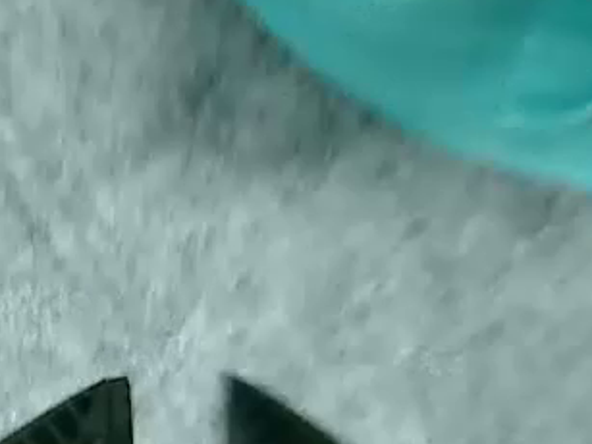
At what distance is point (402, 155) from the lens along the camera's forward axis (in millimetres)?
172

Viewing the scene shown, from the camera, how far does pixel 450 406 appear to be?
0.188 m

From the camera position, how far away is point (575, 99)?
0.166m

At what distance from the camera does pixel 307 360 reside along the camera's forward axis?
0.183 m

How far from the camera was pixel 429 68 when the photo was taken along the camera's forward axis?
0.534 feet

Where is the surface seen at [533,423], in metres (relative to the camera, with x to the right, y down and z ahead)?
(0.048, 0.042, 0.190)

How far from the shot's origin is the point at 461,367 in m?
0.185

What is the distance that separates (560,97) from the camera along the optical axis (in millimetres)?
167

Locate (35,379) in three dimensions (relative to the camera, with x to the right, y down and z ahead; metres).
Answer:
(-0.055, 0.033, 0.180)

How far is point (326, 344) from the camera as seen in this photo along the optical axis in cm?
18.2

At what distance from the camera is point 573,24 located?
166mm
